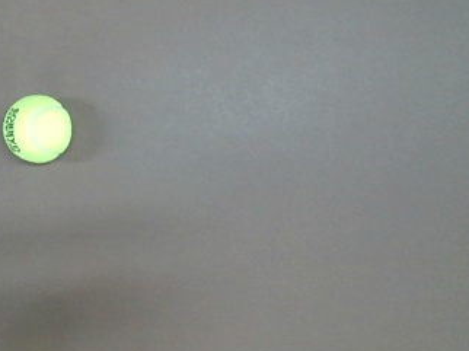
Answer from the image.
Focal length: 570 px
I'm curious how wide the tennis ball at pixel (35, 127) is. (in centimetres) Roughly is fine. Tell me briefly.
Roughly 6 centimeters.
In this picture, how far from the camera is the tennis ball at pixel (35, 127)? (in centimetres) Roughly is fine. Tell me briefly.
Roughly 53 centimeters.
